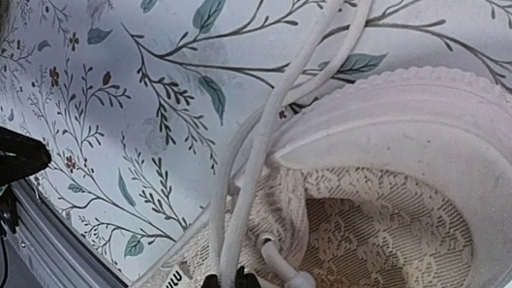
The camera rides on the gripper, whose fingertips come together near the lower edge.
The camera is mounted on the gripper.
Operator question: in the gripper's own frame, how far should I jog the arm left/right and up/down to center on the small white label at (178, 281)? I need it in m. Move 0.020 m left and 0.021 m down.
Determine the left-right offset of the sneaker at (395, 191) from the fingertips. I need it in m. I'd say 0.044 m right.
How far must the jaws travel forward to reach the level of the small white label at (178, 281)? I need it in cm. 1.7 cm in the pointing direction.
